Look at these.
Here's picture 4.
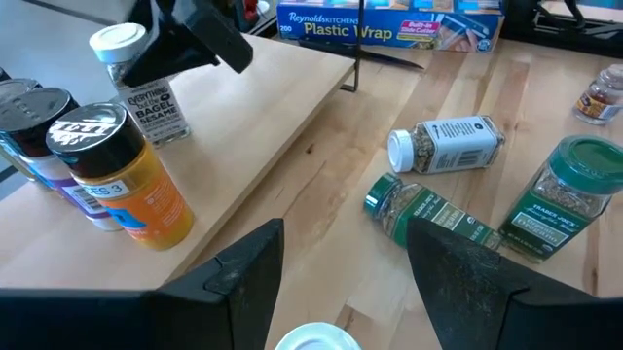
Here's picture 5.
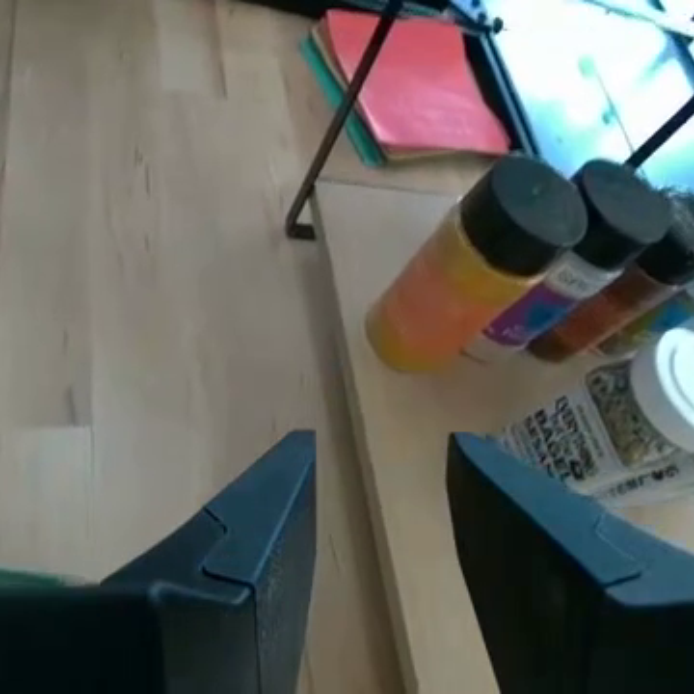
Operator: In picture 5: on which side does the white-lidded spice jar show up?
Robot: right
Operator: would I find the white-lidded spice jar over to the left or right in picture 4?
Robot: right
